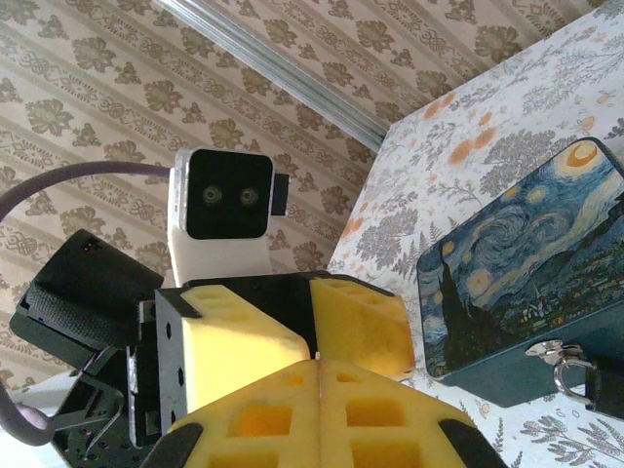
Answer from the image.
**Find the distance between the padlock at (568, 373) and the camera. Use centimeters. A rough figure will do.**
25

**Can you tell how far the blue box at (507, 273) is from the camera (centimeters)? A rough figure will do.**
27

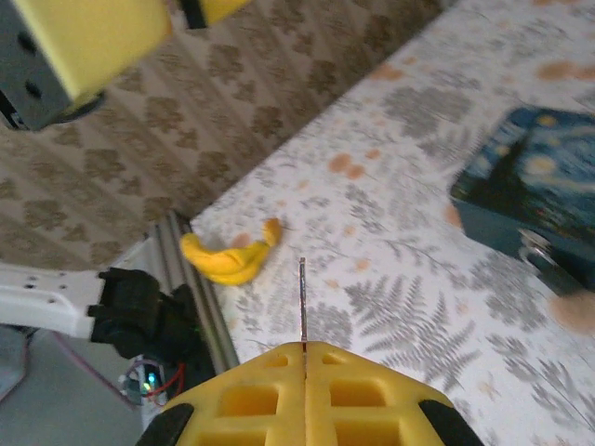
**Find the distance between point (404, 402) and the camera. Use centimeters. A rough figure will do.**
6

**Can you tell how far point (37, 176) is from the camera (centimeters)? A rough figure will do.**
61

